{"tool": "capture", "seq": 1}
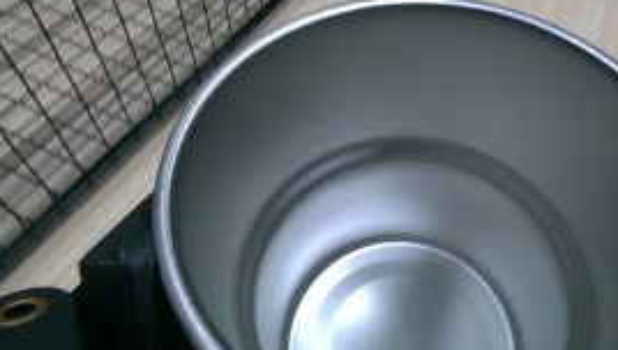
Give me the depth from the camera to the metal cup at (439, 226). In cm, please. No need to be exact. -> 11 cm
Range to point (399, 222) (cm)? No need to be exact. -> 11 cm
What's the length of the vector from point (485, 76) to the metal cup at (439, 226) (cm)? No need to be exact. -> 4 cm
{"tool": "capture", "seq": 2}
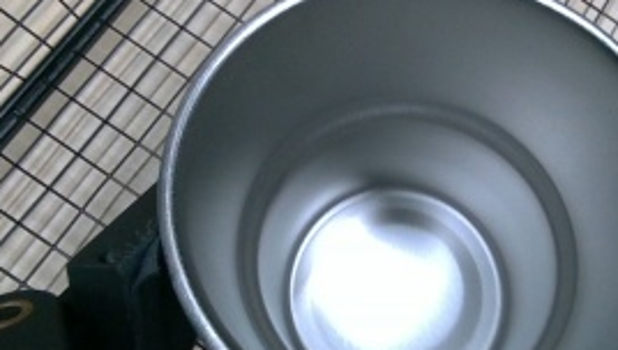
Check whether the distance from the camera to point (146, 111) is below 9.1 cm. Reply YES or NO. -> NO
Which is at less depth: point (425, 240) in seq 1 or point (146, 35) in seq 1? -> point (425, 240) in seq 1
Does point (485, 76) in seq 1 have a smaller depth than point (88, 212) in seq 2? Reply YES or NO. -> YES
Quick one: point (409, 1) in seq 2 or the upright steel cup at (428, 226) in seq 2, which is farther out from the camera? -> the upright steel cup at (428, 226) in seq 2
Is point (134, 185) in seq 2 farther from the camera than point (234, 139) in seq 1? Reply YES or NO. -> YES
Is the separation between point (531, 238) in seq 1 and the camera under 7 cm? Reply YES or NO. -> NO
